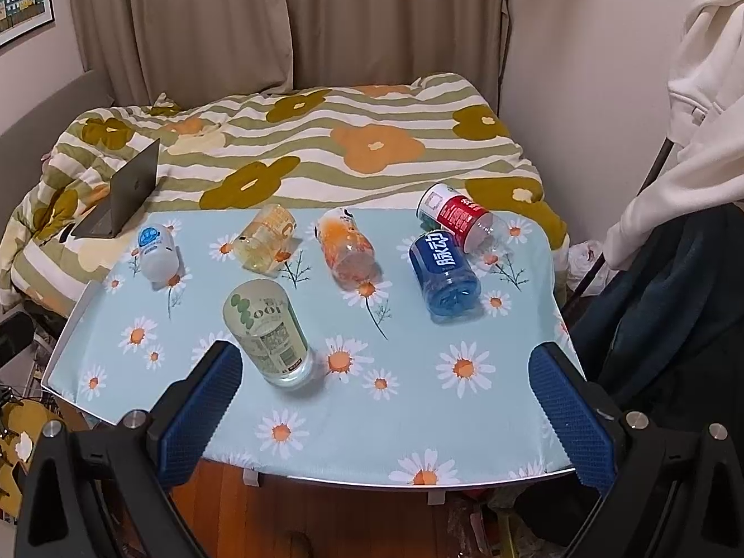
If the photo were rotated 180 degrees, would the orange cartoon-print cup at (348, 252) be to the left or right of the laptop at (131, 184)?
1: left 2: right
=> 1: left
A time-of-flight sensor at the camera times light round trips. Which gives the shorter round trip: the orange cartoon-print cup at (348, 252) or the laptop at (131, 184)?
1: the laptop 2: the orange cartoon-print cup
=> 2: the orange cartoon-print cup
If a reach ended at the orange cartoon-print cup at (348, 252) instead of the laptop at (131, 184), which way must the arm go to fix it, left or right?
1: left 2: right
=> 1: left
